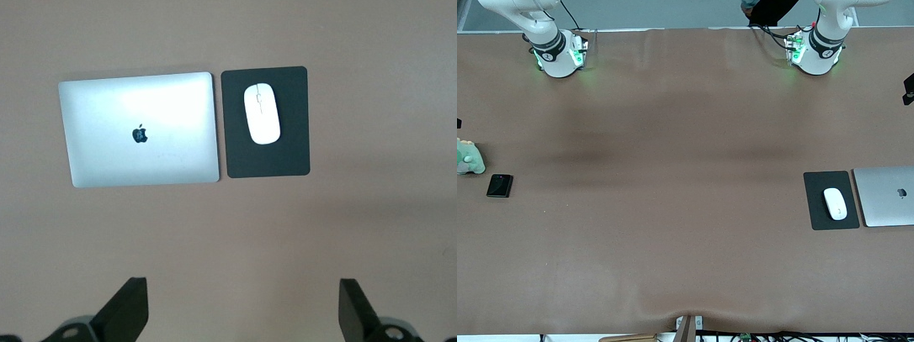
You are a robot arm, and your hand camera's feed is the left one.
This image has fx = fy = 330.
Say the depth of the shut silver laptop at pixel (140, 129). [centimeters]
63.5 centimeters
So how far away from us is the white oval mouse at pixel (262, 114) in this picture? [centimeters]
60.7 centimeters
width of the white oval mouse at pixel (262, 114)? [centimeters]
5.8 centimeters
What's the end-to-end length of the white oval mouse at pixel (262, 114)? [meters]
0.113 meters
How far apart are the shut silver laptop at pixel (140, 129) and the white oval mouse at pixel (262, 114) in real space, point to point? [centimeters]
24.1 centimeters
